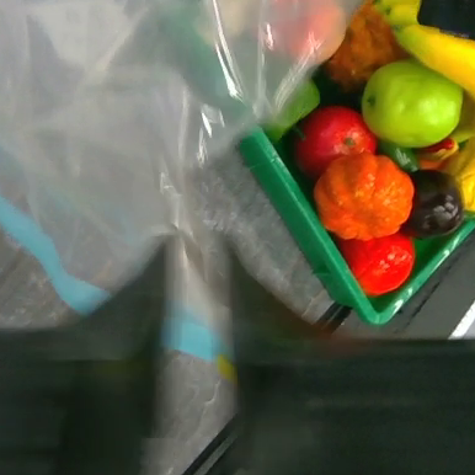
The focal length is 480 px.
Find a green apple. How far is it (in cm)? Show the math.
Position in the image: (410, 101)
Edges: (367, 84), (455, 128)
Apparent span = √((455 − 367)² + (128 − 84)²) = 98 px
Actual span ≈ 8.2 cm
Distance = focal length × actual span ÷ apparent span = 480 × 8.2 ÷ 98 = 40.2 cm
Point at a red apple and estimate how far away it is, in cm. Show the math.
Position in the image: (334, 132)
Edges: (295, 153), (363, 123)
Apparent span = √((363 − 295)² + (153 − 123)²) = 74 px
Actual span ≈ 6.8 cm
Distance = focal length × actual span ÷ apparent span = 480 × 6.8 ÷ 74 = 44.1 cm
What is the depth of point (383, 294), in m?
0.459
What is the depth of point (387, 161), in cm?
40.3
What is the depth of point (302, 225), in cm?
44.6
